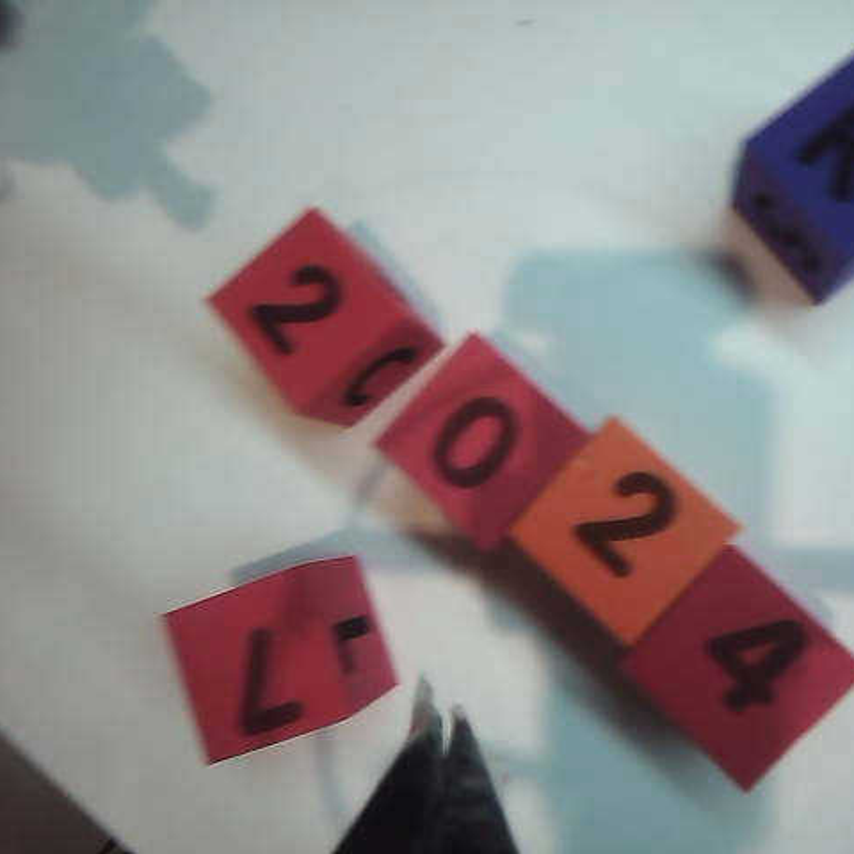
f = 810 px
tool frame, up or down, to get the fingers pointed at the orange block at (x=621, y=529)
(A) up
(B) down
B

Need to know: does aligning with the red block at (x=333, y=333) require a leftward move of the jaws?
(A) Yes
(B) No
A

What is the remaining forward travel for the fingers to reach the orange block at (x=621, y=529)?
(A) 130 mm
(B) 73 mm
A

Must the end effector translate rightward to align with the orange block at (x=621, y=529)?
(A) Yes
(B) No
A

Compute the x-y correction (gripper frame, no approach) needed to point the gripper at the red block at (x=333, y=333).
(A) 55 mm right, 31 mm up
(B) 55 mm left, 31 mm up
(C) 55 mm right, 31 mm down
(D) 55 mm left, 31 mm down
D

